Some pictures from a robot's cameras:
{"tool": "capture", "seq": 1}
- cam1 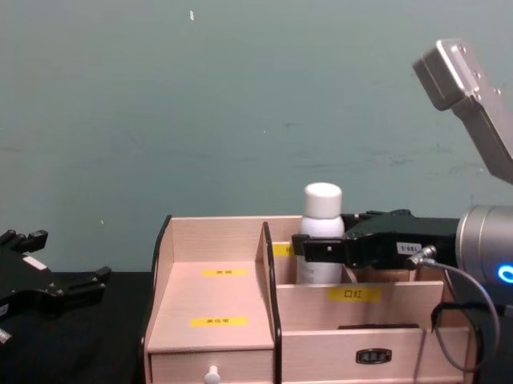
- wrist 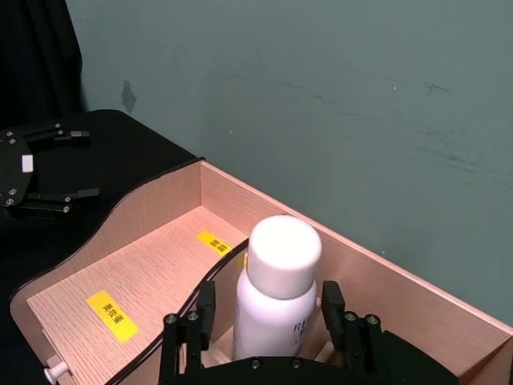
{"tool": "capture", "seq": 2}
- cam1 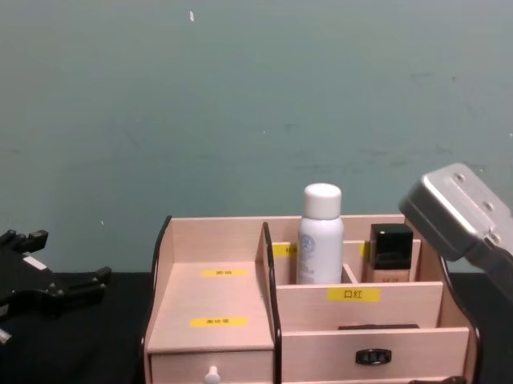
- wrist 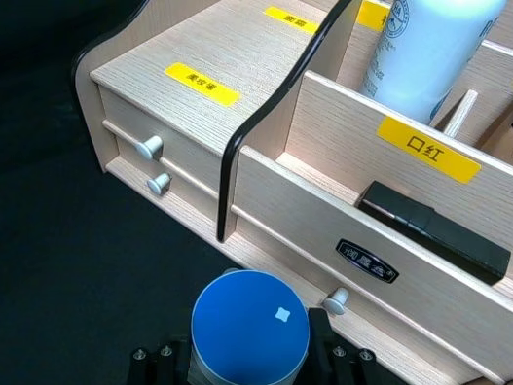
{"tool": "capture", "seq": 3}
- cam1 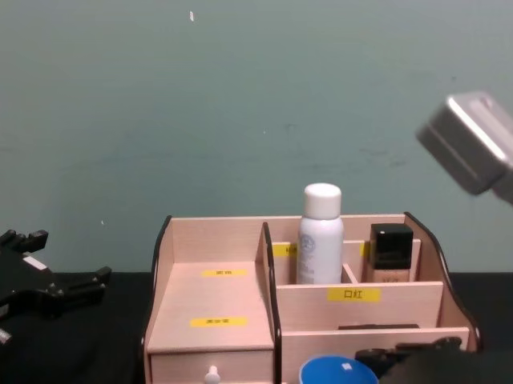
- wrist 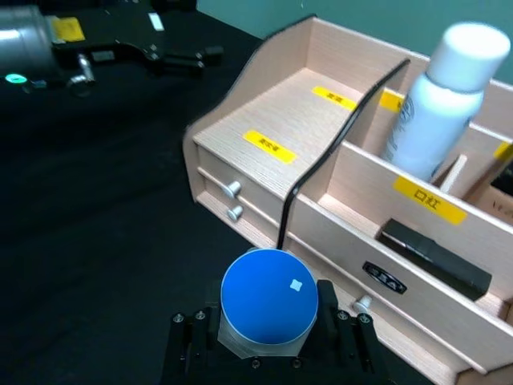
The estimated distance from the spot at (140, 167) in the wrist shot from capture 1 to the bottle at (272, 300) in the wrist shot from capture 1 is 46.7cm.
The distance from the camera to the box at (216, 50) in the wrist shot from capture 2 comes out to 25.0cm.
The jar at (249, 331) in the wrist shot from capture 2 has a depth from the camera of 16.8cm.
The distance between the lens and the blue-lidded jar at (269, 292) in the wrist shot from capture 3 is 15.2cm.
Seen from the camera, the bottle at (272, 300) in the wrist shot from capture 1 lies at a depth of 15.3cm.
